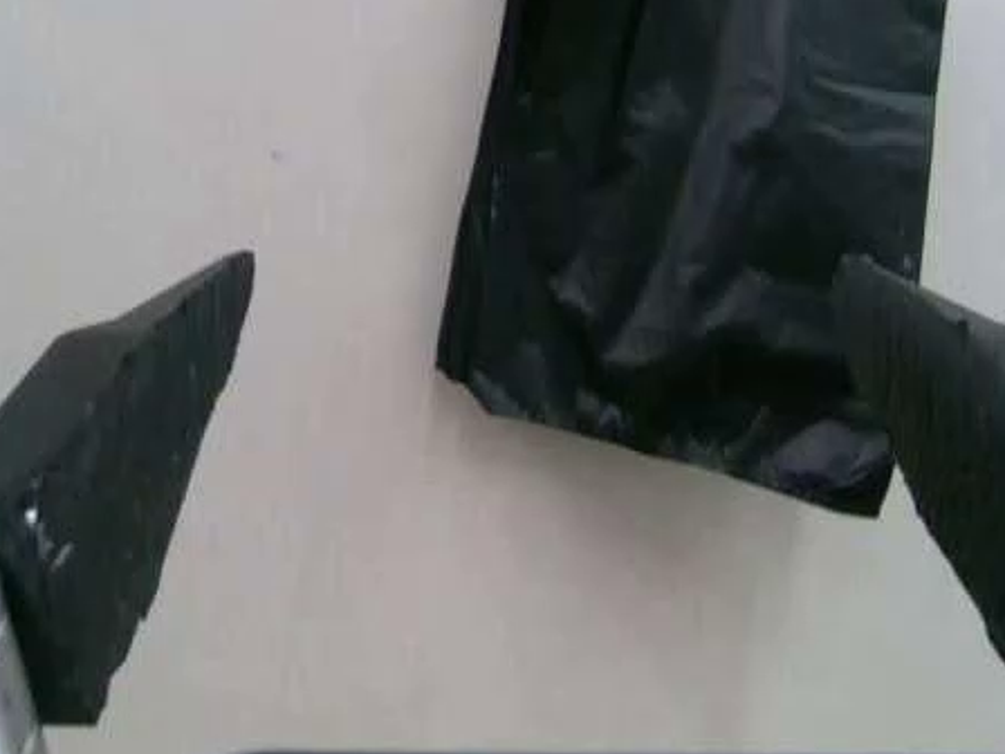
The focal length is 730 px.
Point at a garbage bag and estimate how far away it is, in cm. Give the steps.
Location: (707, 126)
Opposite edges: (497, 65), (930, 142)
Size in pixels = √((930 - 497)² + (142 - 65)²) = 440 px
Real size ≈ 27.4 cm
Distance from the camera = focal length × real size / size in pixels = 730 × 27.4 / 440 = 45.5 cm
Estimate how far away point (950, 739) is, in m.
0.628
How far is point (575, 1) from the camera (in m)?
0.500
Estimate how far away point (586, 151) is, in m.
0.520
